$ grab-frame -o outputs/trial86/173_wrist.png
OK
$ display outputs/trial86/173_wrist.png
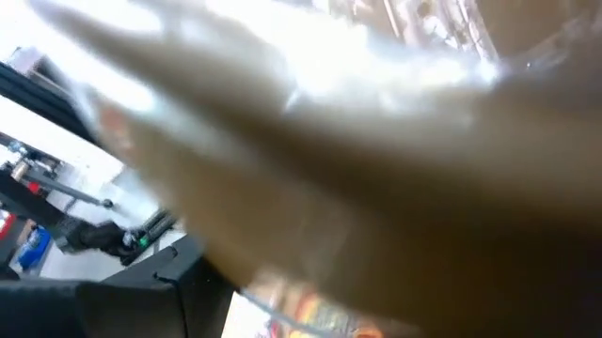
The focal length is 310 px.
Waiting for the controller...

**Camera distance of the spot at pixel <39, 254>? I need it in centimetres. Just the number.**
307.0

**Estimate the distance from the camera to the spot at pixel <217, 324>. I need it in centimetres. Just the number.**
7.9

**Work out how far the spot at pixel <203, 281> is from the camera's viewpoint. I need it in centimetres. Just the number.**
7.0

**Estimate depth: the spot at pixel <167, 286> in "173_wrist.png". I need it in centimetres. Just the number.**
5.7

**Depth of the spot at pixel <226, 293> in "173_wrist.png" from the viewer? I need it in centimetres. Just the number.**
8.5

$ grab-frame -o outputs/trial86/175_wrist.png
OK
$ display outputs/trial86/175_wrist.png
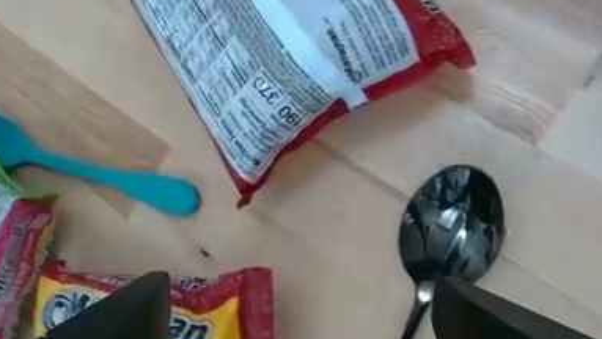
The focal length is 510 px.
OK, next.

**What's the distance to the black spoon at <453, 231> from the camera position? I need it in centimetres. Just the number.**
20.2

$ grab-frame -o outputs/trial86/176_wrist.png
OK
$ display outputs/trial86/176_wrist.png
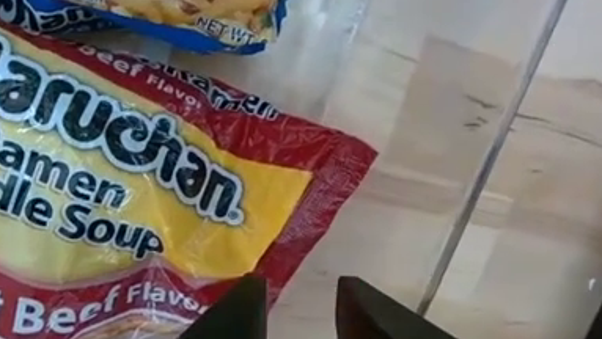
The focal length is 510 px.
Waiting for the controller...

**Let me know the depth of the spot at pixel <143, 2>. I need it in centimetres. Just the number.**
11.6

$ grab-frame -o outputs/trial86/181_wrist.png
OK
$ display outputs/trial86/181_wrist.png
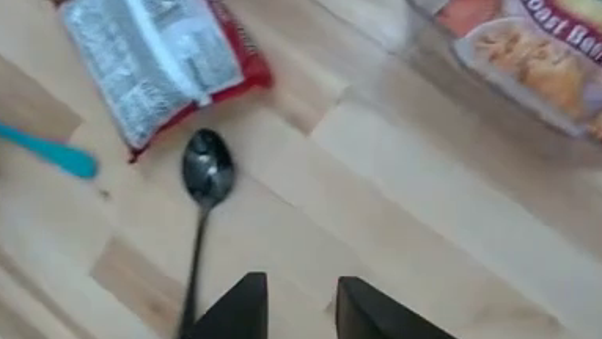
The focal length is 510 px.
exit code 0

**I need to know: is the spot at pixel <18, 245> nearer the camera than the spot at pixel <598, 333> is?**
no

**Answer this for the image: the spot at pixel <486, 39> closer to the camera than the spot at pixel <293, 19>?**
yes

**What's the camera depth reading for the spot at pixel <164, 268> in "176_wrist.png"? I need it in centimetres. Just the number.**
12.7

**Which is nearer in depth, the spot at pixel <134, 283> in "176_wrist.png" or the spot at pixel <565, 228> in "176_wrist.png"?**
spot at pixel <134, 283> in "176_wrist.png"

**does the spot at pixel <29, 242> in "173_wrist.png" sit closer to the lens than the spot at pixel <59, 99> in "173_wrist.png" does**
no

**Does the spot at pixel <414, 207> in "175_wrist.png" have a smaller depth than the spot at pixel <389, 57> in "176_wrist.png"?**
no

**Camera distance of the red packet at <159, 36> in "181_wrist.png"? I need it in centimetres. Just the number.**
33.1

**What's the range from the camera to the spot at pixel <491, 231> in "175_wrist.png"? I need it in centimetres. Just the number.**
20.0

